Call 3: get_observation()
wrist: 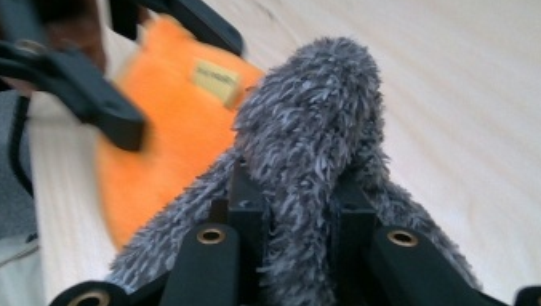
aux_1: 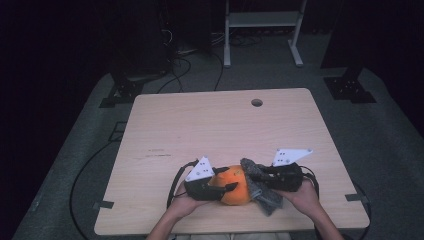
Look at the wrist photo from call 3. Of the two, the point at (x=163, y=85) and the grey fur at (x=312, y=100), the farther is the point at (x=163, y=85).
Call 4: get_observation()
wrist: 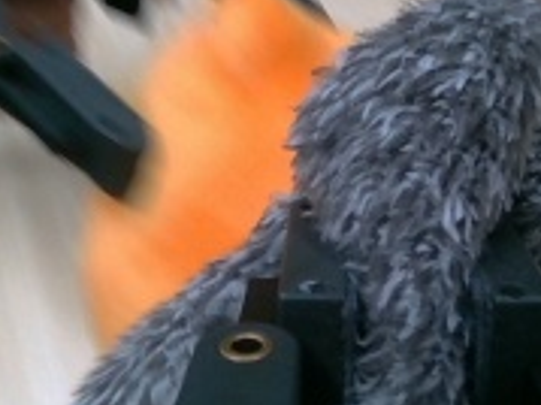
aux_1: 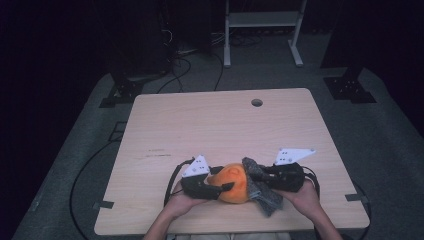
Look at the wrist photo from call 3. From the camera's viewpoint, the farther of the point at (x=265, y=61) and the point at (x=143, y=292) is the point at (x=265, y=61).
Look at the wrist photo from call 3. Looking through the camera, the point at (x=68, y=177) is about 0.25 m away.
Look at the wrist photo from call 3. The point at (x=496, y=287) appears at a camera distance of 0.19 m.
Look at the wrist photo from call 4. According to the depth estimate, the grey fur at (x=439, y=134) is 0.08 m from the camera.
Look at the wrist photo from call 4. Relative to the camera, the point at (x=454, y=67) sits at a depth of 0.08 m.
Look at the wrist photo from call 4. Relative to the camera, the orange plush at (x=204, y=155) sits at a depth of 0.13 m.
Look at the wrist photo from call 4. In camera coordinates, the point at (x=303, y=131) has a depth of 0.09 m.
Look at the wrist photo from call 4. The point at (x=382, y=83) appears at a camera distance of 0.08 m.
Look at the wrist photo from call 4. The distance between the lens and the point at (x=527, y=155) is 0.08 m.
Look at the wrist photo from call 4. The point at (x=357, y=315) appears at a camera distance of 0.08 m.
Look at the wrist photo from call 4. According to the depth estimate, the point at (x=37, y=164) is 0.32 m from the camera.
